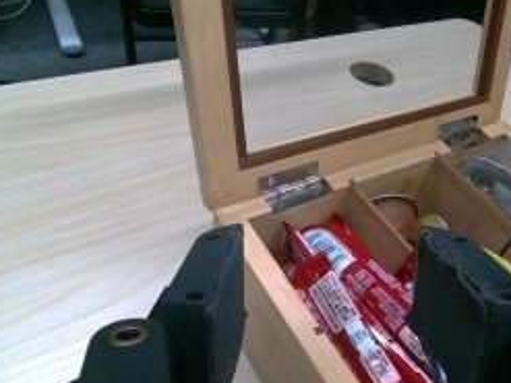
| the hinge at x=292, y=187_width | 2 centimeters |
